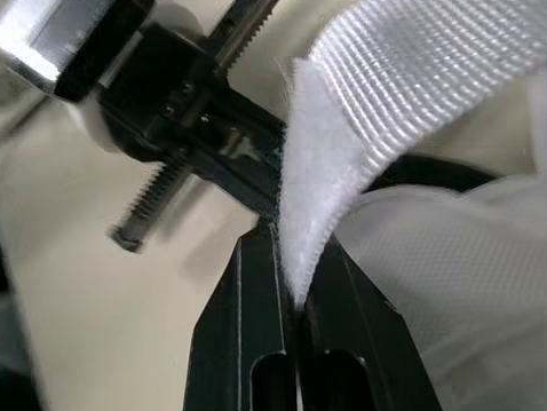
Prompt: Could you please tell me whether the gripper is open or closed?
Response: The gripper is closed, with its jaws pinched together.

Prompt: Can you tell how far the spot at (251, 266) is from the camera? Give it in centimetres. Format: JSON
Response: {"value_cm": 7.4}

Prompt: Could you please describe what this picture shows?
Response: A black gripper holds the end of a white woven strap, with a black mechanical device with a toothed rod and some white mesh-like fabric nearby, over a pale surface.

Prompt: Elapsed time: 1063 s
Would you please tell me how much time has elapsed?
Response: 1063 s

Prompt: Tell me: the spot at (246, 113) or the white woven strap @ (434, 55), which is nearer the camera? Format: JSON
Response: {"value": "white woven strap @ (434, 55)"}

